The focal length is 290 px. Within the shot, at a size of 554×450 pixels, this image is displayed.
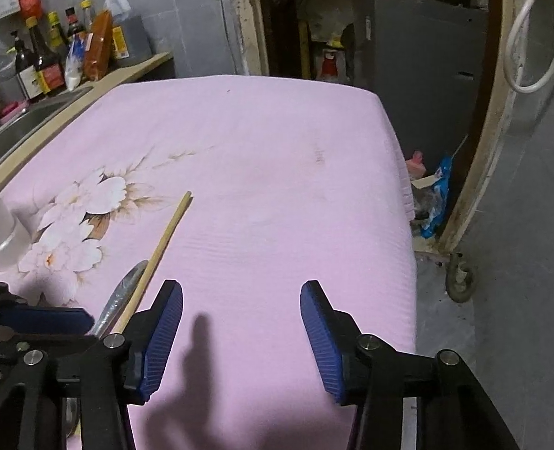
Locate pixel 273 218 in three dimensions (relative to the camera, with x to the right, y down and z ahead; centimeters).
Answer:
(-0.3, -0.4, 19.6)

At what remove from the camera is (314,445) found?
0.328ft

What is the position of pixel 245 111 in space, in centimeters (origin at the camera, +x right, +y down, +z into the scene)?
(-3.4, -13.1, 31.0)

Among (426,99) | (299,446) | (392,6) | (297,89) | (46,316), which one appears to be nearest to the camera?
(299,446)

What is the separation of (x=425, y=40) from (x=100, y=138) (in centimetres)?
104.8

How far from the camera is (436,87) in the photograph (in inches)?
34.72

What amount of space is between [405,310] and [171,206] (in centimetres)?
18.0

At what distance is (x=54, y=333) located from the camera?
4.93 inches

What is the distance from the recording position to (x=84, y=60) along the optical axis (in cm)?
53.9

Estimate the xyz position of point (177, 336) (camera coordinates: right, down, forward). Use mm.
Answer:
(-52, 61, 140)

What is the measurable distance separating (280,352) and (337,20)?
1959 mm

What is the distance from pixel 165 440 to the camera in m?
0.10

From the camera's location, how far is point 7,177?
28.4cm

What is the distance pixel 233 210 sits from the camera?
0.667 ft

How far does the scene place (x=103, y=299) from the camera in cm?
15.7

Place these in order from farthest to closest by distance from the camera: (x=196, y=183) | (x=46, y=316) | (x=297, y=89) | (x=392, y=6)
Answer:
(x=392, y=6), (x=297, y=89), (x=196, y=183), (x=46, y=316)

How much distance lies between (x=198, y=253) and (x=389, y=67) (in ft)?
3.36

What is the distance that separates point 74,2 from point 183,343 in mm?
1022

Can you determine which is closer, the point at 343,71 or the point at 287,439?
the point at 287,439

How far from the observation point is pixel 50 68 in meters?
0.51

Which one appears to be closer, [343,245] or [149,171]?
[343,245]

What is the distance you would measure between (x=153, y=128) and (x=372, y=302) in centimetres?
29.7

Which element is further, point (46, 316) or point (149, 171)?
point (149, 171)
